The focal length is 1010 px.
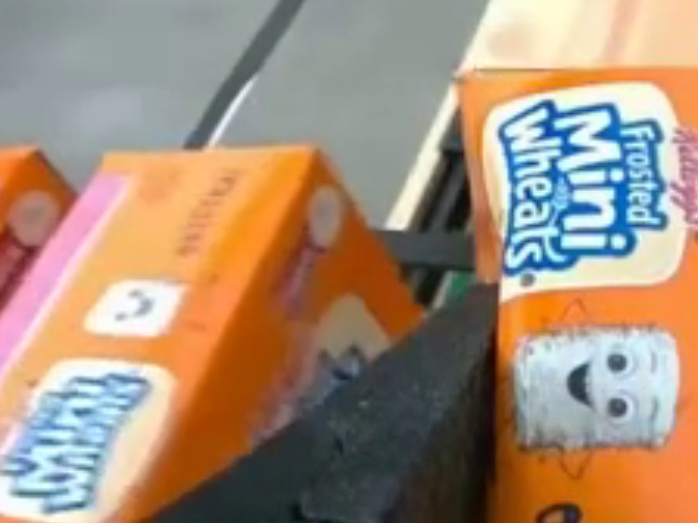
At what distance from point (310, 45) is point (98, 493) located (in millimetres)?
2044

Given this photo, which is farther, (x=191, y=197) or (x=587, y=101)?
(x=191, y=197)

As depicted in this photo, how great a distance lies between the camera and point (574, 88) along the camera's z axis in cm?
10.0

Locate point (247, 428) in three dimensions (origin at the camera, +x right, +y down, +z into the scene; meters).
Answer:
(-0.013, 0.023, 0.149)

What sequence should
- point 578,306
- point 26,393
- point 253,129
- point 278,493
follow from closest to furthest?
point 278,493 → point 578,306 → point 26,393 → point 253,129

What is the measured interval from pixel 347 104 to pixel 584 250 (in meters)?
1.890

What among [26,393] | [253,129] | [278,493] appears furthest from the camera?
[253,129]

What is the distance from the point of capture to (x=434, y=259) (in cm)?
47.0

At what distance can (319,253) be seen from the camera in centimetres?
16.5

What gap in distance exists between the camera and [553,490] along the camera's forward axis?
86mm

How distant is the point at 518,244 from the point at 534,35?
50.0cm

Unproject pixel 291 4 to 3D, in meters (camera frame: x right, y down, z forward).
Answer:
(-0.122, -0.564, 2.240)

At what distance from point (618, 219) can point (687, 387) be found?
0.055ft

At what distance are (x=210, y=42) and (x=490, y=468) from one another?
225.4 cm

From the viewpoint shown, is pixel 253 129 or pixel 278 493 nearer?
pixel 278 493

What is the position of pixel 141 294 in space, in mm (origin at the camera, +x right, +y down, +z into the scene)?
(-28, 4, 154)

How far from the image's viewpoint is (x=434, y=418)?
0.075 meters

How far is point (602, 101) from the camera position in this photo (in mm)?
98

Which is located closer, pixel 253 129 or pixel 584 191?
pixel 584 191

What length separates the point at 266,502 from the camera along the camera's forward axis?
0.215 ft

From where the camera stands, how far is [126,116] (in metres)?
2.206

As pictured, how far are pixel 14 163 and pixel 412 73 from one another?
1785mm

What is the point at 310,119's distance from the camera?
1.967 metres
